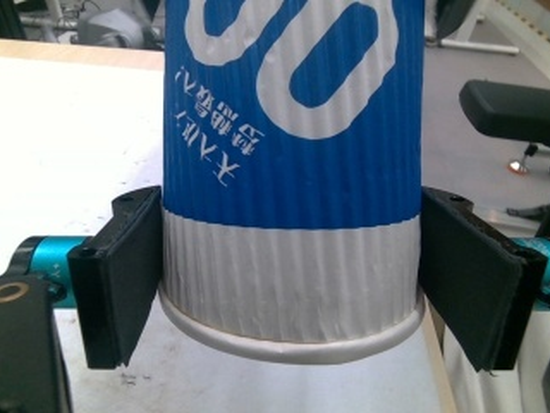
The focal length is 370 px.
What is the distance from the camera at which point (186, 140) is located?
0.075 metres

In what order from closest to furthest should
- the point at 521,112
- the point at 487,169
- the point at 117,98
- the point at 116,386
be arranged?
1. the point at 116,386
2. the point at 521,112
3. the point at 117,98
4. the point at 487,169

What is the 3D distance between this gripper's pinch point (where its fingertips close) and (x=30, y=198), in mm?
256

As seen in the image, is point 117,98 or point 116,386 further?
point 117,98

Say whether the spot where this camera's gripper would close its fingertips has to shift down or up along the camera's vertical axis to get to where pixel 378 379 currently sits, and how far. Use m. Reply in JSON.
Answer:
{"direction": "down", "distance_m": 0.086}

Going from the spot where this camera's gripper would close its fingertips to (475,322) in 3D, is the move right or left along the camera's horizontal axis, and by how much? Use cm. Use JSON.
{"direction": "right", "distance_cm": 4.0}

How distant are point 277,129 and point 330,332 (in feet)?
0.137

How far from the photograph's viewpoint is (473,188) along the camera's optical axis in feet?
4.981

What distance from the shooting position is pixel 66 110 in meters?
0.382

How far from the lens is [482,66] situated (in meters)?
2.501

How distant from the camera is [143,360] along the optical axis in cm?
19.8

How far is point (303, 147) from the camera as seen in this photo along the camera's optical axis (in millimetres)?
70

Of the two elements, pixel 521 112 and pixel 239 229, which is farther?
pixel 521 112

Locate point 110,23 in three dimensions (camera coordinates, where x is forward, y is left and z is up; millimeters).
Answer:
(1694, 770, 859)

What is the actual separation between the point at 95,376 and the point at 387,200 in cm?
18.5

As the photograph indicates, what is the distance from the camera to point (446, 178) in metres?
1.555

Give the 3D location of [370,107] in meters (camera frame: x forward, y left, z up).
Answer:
(0.072, -0.018, 0.019)

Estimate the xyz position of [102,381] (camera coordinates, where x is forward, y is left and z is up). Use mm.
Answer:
(188, 90, -91)

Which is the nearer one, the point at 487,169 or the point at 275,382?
the point at 275,382

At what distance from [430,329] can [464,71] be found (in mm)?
2615

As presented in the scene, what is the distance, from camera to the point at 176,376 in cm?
19.4

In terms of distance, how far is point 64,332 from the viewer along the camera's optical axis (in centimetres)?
20.5

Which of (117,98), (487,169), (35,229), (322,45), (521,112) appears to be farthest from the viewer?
(487,169)

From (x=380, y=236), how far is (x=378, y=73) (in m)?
0.032

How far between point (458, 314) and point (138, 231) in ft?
0.242

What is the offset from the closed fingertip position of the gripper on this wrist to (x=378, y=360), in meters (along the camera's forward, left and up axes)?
(0.099, -0.055, -0.079)

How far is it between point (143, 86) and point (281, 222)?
1.385 feet
